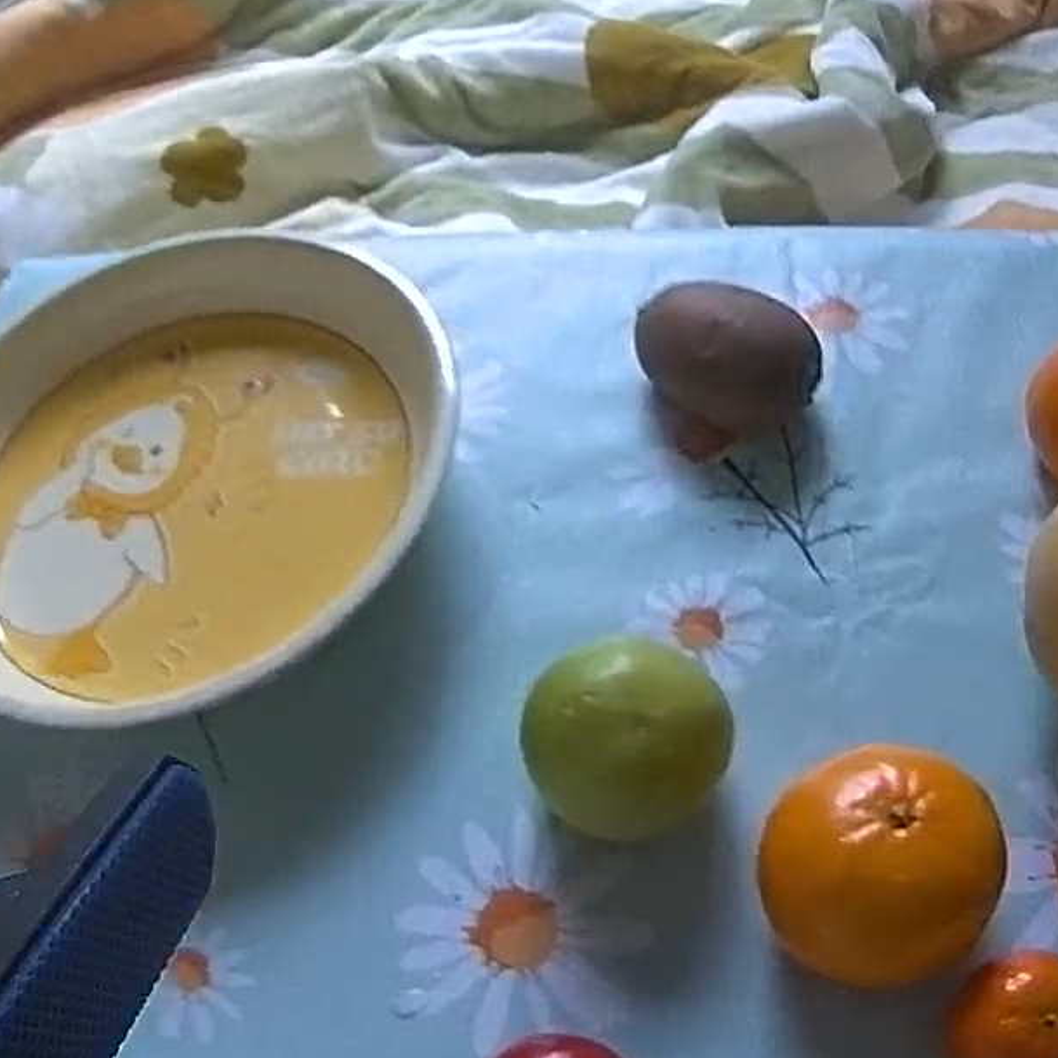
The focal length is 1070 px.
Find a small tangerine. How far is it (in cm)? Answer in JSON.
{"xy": [1022, 1024], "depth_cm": 20.2}
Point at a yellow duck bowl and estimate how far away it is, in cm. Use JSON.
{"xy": [185, 475], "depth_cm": 33.1}
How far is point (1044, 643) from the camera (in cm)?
26.0
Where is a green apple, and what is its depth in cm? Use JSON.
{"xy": [628, 735], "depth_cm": 23.6}
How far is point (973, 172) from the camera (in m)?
0.757
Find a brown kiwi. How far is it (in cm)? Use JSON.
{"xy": [727, 346], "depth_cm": 33.3}
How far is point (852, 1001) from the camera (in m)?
0.235
